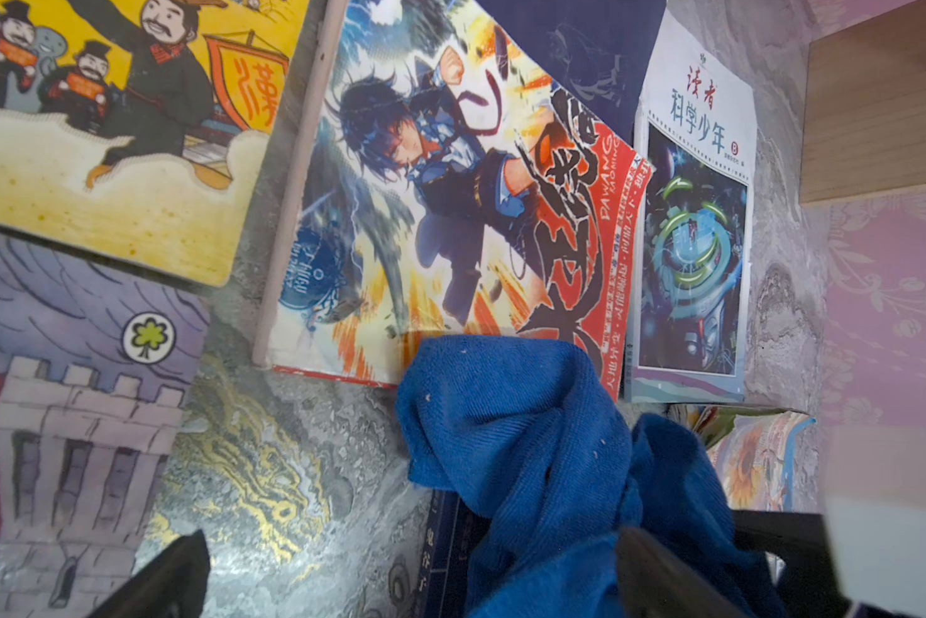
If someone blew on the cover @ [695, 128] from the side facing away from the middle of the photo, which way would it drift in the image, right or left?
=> Left.
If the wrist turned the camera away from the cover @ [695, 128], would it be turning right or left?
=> Left.
